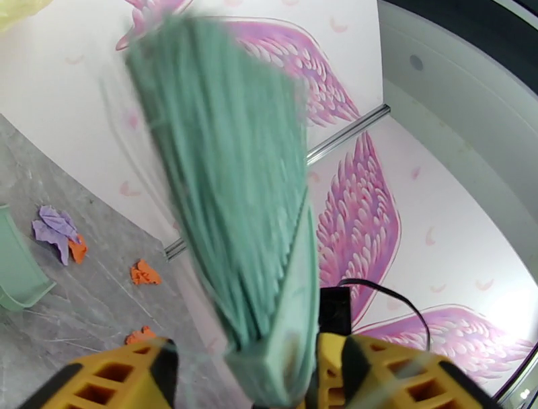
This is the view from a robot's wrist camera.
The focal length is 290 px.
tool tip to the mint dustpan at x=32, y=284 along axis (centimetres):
14
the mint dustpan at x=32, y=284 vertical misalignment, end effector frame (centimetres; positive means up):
-14
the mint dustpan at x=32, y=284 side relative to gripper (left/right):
left
